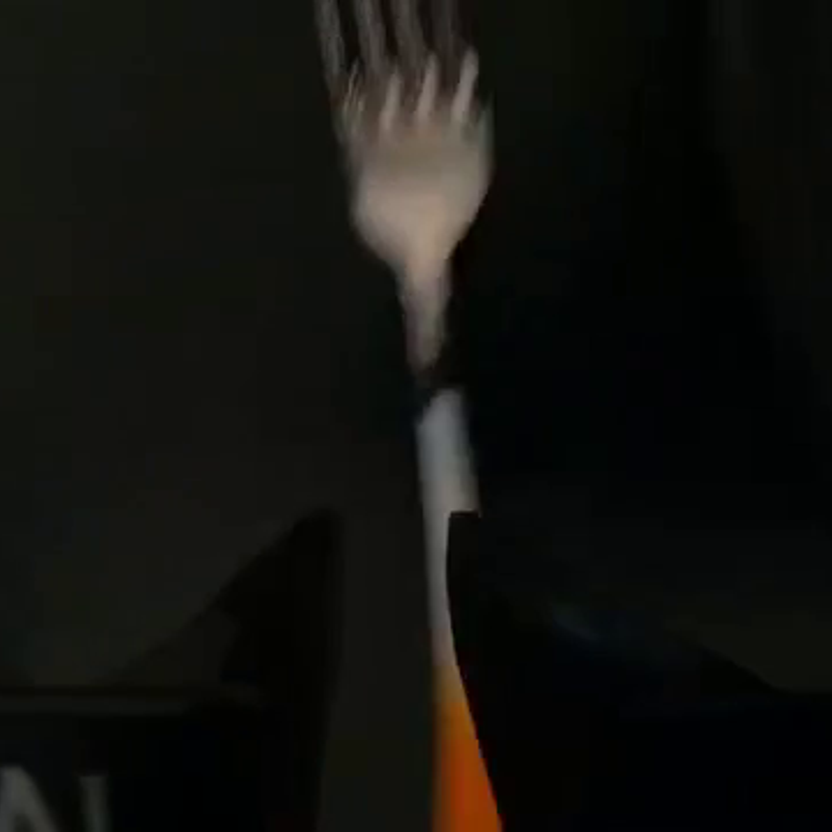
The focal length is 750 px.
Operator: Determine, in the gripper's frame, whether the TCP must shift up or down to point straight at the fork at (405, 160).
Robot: Up
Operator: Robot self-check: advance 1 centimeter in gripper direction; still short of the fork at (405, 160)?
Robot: Yep
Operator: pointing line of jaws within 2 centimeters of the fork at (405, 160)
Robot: Nope
